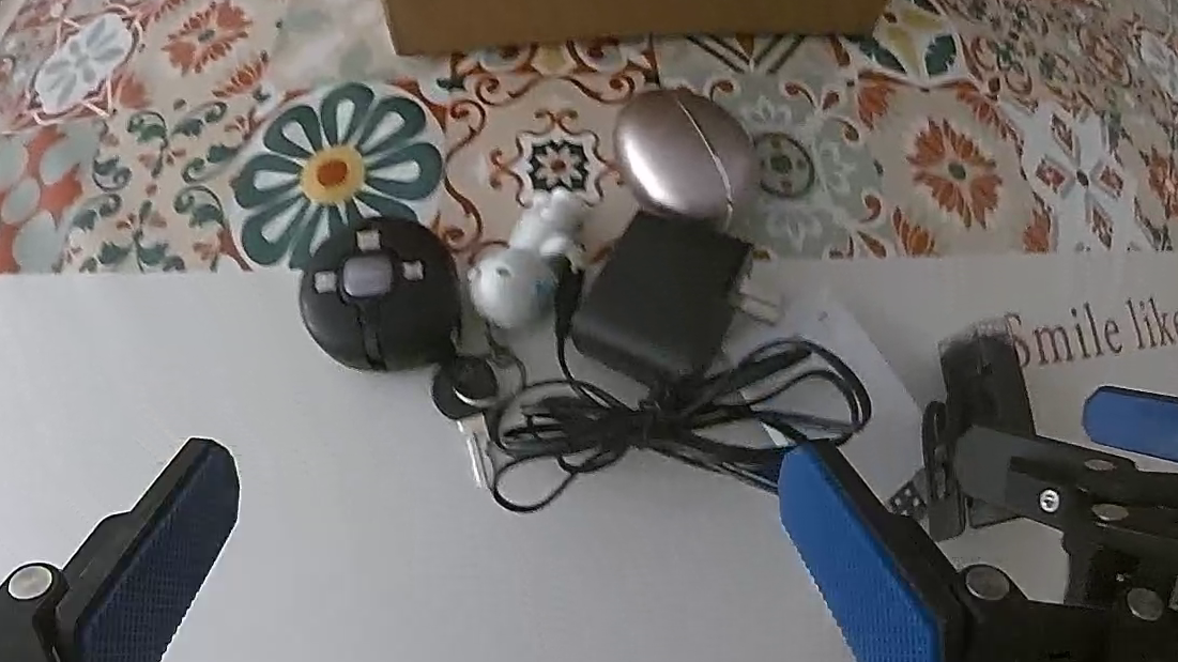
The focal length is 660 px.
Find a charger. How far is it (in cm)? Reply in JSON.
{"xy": [663, 304], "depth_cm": 19.6}
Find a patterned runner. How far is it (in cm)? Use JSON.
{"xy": [142, 88], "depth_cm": 30.1}
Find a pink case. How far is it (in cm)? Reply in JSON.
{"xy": [685, 154], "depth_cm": 22.2}
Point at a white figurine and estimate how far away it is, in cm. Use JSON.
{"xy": [530, 264], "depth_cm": 21.2}
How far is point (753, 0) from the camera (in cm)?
25.7
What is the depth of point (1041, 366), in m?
0.201
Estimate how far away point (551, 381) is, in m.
0.214
